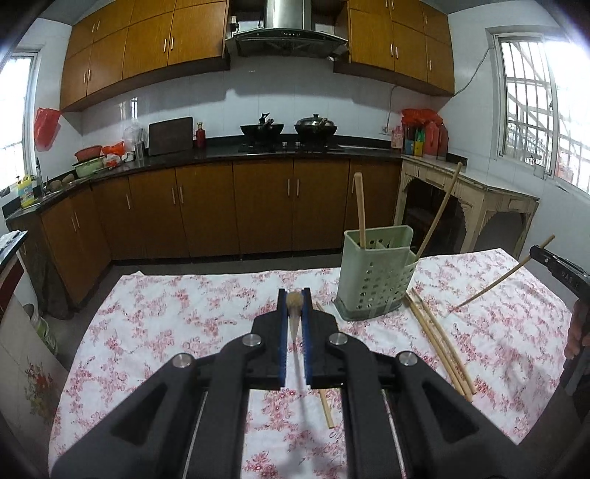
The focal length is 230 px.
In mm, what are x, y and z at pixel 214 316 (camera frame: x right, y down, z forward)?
(-139, 131, 360)

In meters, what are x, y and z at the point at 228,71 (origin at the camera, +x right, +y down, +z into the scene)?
(-0.551, -1.407, 1.435)

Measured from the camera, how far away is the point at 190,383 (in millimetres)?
58

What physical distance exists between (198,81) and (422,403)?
2.130 metres

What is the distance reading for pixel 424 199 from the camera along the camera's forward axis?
5.186 ft

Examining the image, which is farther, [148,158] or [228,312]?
[148,158]

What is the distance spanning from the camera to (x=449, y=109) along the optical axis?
1.533m

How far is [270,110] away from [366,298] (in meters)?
1.794

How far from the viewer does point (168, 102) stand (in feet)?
4.781

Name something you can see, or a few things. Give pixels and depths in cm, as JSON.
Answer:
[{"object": "holder", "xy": [376, 273], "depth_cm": 31.7}]

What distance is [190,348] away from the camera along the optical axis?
11.56 inches

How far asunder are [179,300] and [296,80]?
1.895 m

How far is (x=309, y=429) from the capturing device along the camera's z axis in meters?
0.198

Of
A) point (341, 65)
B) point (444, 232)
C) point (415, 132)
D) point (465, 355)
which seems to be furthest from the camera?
point (415, 132)

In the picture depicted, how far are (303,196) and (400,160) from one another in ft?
2.504

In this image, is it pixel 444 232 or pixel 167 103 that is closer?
pixel 444 232

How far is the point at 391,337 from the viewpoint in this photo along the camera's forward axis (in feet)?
1.065

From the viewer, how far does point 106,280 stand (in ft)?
4.195
